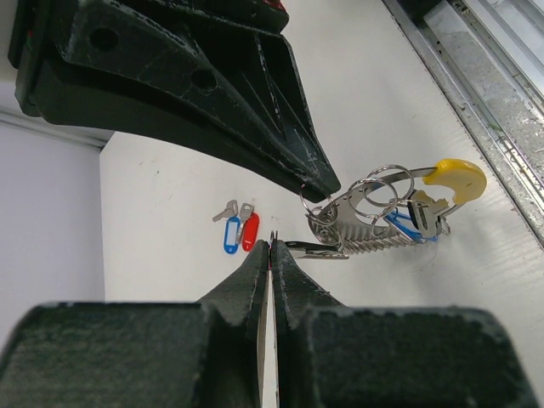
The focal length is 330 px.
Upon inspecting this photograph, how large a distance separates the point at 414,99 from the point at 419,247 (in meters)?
0.133

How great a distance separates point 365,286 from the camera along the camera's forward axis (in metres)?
0.302

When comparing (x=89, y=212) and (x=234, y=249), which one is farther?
(x=89, y=212)

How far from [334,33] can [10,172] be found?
0.714m

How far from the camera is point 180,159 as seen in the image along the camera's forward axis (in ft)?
1.837

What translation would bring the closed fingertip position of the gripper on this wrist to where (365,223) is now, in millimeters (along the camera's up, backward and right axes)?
(10, -28, 50)

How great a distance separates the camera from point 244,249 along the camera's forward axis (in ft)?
1.360

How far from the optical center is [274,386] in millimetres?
355

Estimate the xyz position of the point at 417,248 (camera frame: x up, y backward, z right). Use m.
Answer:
(-0.034, -0.276, 0.121)

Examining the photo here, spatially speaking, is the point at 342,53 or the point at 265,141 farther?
the point at 342,53

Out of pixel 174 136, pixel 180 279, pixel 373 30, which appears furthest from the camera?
pixel 180 279

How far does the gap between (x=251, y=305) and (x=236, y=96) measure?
80mm

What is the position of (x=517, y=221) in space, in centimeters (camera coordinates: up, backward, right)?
(-1.0, -23.3, 17.3)

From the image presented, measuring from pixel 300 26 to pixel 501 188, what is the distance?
0.990ft

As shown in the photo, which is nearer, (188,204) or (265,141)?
(265,141)

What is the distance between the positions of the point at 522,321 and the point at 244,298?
9.10 inches

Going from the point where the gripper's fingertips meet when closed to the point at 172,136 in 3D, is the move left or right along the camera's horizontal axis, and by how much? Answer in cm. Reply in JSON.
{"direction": "left", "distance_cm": 4.1}

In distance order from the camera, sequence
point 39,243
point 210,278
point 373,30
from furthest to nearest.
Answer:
point 39,243
point 210,278
point 373,30

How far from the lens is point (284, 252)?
127mm

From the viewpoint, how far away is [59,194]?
2.446ft

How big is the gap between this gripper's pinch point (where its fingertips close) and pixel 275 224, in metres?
0.240

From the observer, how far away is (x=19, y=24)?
10.3 centimetres

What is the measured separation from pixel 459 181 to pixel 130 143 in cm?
68.9

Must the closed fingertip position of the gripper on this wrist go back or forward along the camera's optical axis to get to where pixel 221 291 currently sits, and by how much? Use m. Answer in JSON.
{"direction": "back", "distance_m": 0.061}

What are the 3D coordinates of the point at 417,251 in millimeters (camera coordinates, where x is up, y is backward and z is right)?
(-36, -276, 121)

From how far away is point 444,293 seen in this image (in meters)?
0.257

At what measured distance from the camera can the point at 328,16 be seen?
0.383m
